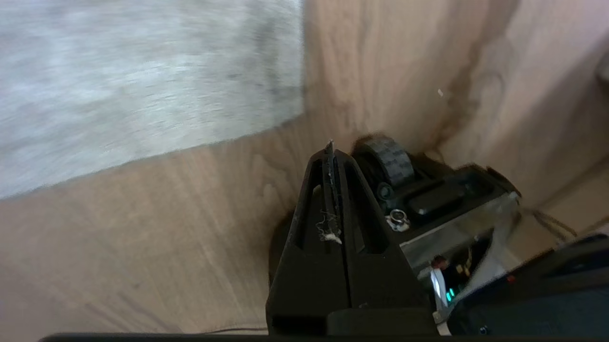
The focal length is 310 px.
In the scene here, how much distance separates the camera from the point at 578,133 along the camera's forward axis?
1095 mm

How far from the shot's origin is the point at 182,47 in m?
0.366

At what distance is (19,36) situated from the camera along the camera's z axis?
299 millimetres

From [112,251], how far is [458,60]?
743mm

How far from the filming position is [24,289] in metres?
0.505

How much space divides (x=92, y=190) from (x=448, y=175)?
0.549 meters

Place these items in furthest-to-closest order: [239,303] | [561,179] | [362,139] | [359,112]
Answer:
[561,179]
[239,303]
[362,139]
[359,112]

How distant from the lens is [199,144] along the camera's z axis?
45.3 centimetres

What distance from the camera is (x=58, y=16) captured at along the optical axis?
301 mm

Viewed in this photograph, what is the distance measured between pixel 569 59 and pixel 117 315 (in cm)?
124.3

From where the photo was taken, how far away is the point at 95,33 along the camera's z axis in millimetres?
322

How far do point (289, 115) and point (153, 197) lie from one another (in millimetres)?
258

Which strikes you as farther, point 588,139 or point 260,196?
point 588,139

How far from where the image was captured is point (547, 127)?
0.962 meters

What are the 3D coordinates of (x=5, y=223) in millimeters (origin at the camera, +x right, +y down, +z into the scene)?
(-406, 62, 415)

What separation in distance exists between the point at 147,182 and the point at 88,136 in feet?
0.367

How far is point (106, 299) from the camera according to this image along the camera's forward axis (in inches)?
23.84

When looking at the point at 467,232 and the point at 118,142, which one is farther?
the point at 467,232

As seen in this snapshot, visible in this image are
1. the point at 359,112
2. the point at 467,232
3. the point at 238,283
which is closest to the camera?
the point at 467,232

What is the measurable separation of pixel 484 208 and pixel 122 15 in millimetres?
528

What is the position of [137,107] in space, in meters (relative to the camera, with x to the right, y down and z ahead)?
(-0.212, -0.089, 0.388)

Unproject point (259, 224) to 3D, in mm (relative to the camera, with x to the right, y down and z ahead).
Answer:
(-96, 101, 659)

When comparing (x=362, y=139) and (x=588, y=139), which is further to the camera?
(x=588, y=139)
